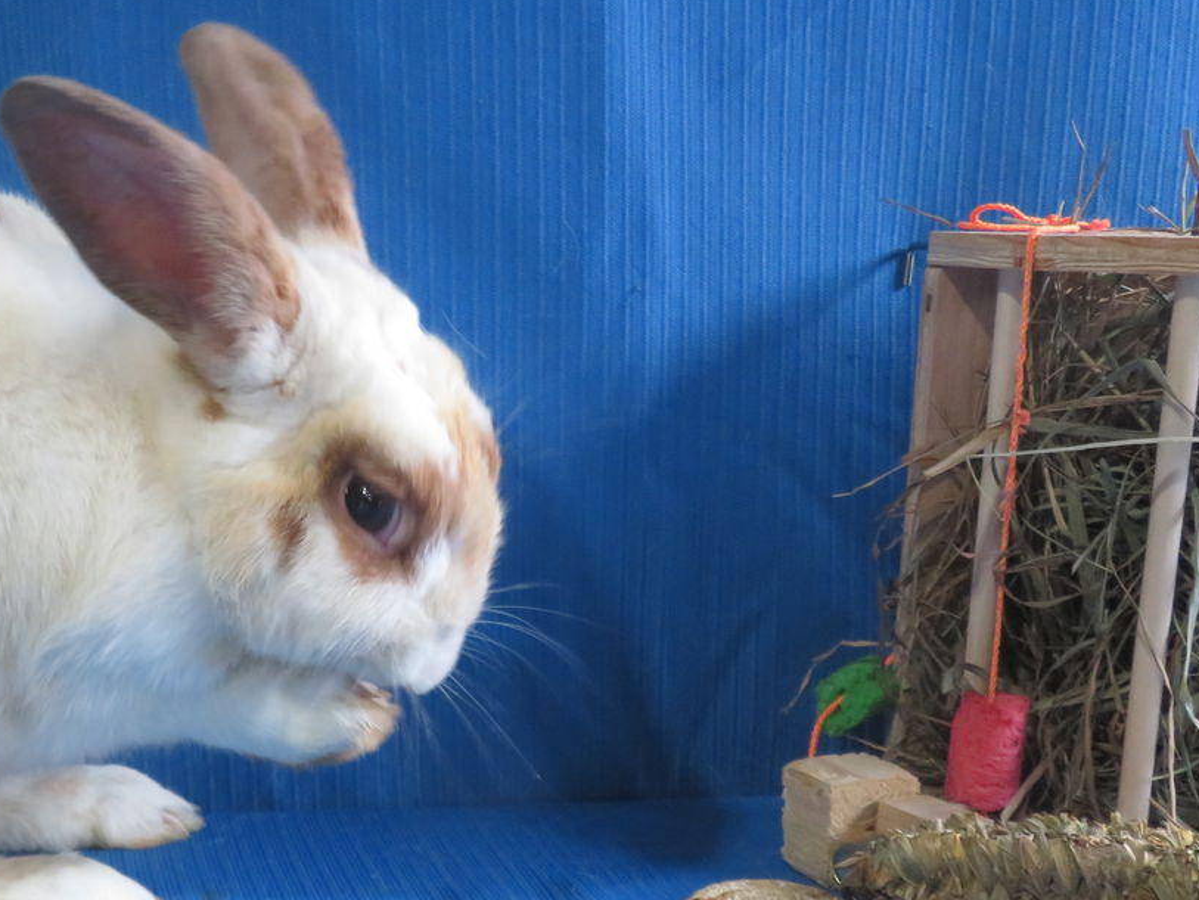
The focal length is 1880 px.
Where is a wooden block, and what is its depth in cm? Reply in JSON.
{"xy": [836, 807], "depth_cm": 54.4}
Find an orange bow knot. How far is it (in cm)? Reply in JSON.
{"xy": [1025, 222], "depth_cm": 57.6}
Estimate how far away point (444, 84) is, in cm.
57.4
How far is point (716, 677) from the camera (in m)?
0.629
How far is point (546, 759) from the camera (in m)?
0.629
